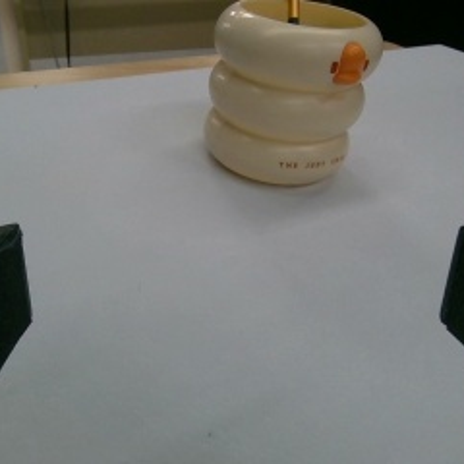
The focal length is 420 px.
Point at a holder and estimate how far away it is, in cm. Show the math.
Position in the image: (289, 95)
Endpoints: (209, 79), (361, 104)
Size in the image = sqrt((361 - 209)^2 + (104 - 79)^2) = 154 px
Actual size: about 9.7 cm
Distance from the camera = focal length * actual size / size in the image = 420 * 9.7 / 154 = 26.5 cm
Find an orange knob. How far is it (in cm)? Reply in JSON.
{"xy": [348, 62], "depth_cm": 22.4}
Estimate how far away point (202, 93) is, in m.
0.397
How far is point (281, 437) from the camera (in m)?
0.152
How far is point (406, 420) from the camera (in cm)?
16.0
